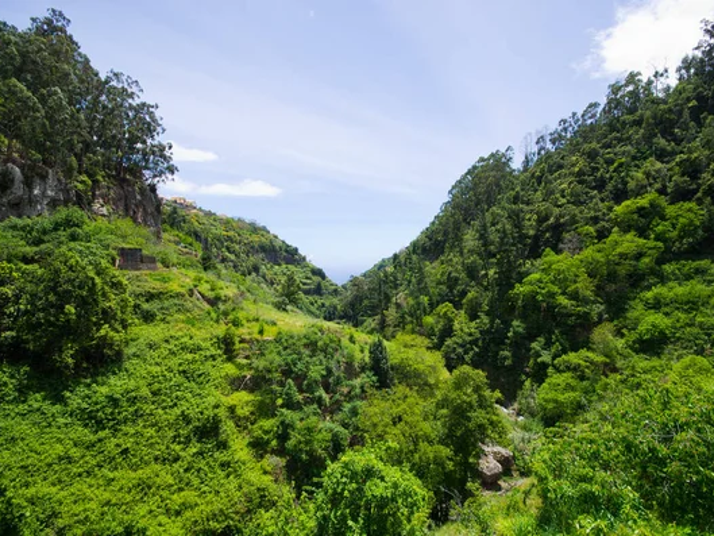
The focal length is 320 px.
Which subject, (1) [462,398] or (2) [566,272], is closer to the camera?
(1) [462,398]

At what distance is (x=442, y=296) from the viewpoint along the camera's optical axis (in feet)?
181

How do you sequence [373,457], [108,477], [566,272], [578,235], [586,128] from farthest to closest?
[586,128] → [578,235] → [566,272] → [108,477] → [373,457]

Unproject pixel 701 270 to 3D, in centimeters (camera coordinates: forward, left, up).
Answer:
(3195, -3637, -30)

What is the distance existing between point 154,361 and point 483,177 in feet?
233

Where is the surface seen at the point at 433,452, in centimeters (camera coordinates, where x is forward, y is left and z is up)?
(1764, -434, -1025)

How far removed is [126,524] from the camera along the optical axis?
12.9 meters

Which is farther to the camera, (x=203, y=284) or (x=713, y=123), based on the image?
(x=713, y=123)

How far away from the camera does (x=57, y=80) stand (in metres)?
34.7

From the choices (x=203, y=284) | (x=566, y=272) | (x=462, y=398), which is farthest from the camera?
(x=566, y=272)

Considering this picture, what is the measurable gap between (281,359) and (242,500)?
8383 mm

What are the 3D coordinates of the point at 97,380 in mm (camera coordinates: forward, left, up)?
(17128, 13055, -5693)

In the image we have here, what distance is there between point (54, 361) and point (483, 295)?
148 ft

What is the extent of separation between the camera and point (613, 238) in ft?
126

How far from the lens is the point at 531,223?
5108 cm

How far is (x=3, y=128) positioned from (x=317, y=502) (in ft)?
127

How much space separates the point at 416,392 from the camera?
81.5 ft

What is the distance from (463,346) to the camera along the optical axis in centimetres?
4224

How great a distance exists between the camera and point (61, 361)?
16237 mm

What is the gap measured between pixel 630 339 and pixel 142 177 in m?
63.0

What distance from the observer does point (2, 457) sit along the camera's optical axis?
1343 centimetres

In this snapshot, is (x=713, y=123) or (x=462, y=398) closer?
(x=462, y=398)

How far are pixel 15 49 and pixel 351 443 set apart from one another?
43.8m
